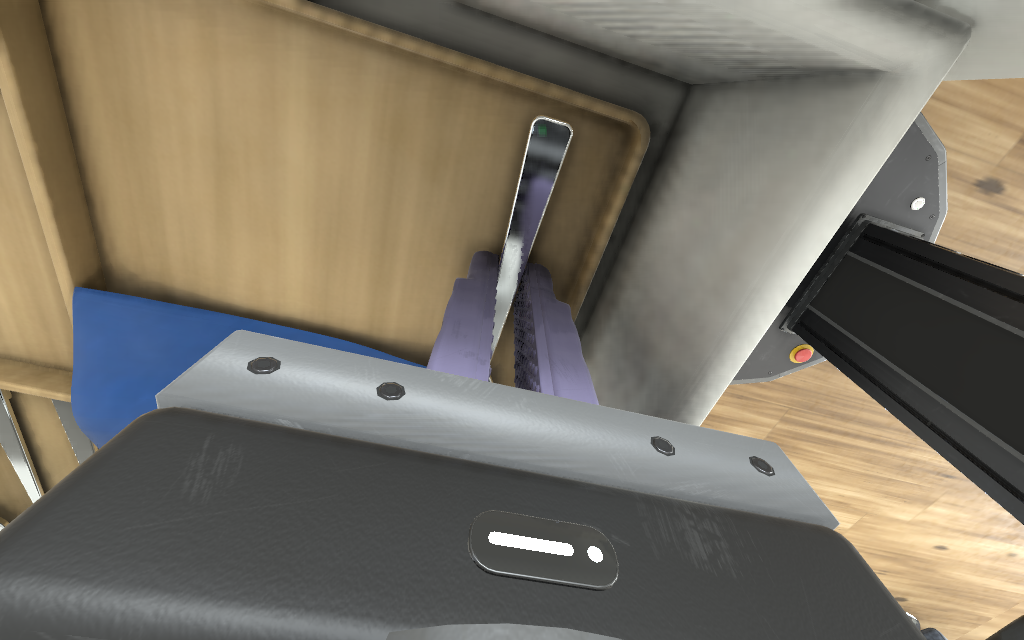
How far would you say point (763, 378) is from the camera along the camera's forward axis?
86.8 cm

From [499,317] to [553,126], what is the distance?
0.087m

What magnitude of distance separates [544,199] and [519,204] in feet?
0.033

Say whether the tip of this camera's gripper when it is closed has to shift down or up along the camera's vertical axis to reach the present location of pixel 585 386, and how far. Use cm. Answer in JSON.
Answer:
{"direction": "down", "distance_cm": 3.5}

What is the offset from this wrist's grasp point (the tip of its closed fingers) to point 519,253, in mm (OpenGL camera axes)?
(6, 11, 13)

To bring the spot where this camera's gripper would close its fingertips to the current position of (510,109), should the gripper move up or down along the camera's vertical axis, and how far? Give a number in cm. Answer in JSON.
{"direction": "up", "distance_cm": 6.9}

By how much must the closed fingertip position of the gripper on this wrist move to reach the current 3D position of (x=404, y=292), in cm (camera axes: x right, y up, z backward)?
(-5.3, -0.4, -2.0)

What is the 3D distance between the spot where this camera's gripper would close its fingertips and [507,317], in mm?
32

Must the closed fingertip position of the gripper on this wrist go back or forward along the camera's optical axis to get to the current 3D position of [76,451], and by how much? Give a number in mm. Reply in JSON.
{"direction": "forward", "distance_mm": 70}

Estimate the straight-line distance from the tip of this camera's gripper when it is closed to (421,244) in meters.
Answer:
0.046

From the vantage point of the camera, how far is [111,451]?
46mm

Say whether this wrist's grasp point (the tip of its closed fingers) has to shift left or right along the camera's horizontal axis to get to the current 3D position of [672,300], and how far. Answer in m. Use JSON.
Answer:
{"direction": "right", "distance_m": 0.058}

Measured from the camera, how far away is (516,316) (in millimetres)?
174

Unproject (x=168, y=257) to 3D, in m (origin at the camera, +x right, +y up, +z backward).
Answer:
(-0.170, 0.031, -0.196)

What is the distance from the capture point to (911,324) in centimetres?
57.9

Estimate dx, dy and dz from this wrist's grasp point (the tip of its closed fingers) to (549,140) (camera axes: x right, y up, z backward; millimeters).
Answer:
(16, 48, 40)

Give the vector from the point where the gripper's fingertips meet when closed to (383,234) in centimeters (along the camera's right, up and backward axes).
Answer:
(-5.9, 2.3, -0.5)

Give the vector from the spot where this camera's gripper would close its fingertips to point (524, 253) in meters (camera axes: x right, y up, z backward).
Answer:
(0.008, 0.011, 0.013)

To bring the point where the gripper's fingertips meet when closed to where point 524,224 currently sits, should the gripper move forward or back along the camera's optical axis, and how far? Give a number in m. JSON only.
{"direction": "back", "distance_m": 0.021}
